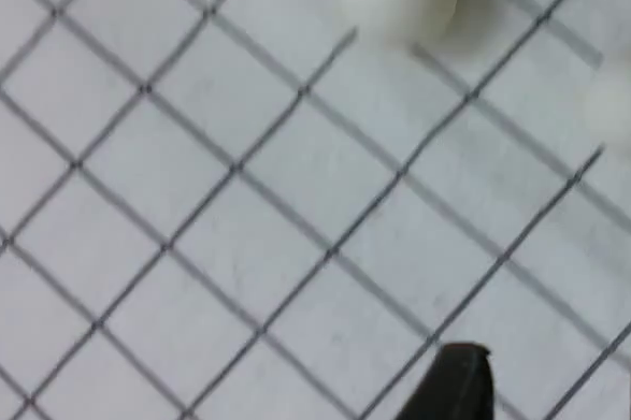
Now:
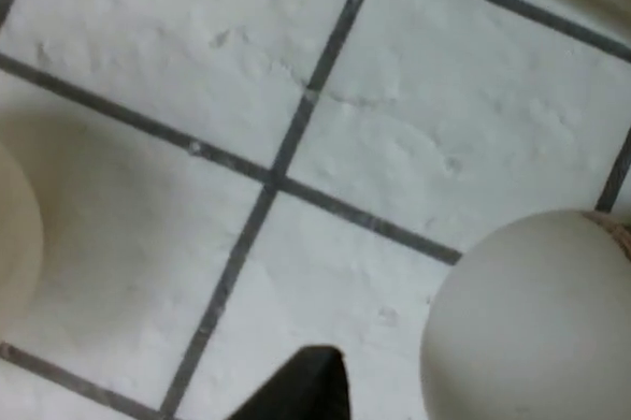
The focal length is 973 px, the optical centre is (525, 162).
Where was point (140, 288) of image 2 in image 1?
[478, 48]
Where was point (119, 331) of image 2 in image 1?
[465, 63]
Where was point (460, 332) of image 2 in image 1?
[603, 76]
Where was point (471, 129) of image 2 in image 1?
[630, 20]
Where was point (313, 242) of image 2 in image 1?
[552, 49]
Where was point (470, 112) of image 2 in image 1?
out of view
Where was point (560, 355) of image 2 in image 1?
out of view
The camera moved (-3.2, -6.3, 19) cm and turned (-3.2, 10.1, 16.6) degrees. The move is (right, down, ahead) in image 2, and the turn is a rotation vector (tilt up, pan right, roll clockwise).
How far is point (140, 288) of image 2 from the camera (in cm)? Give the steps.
In image 1: (478, 48)
Lens distortion: small
Corrected for the turn = (478, 48) rotated by (3.2, -10.1, -16.6) degrees = (264, 33)
Disparity in y = 33 - 288 = -255 px
Pixels from centre = 33 - 162 = -129 px
Depth = (focal length * move down - pixels from centre * move ahead) / disparity = (973 * (-6.3) - (-129) * 19) / (-255) = (-6129.9 - (-2451)) / (-255) = -3678.9 / (-255) = 14.4 cm
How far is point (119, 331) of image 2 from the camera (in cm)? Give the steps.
In image 1: (465, 63)
Lens distortion: small
Corrected for the turn = (465, 63) rotated by (3.2, -10.1, -16.6) degrees = (255, 52)
Disparity in y = 52 - 331 = -279 px
Pixels from centre = 52 - 162 = -110 px
Depth = (focal length * move down - pixels from centre * move ahead) / disparity = (973 * (-6.3) - (-110) * 19) / (-279) = (-6129.9 - (-2090)) / (-279) = -4039.9 / (-279) = 14.5 cm
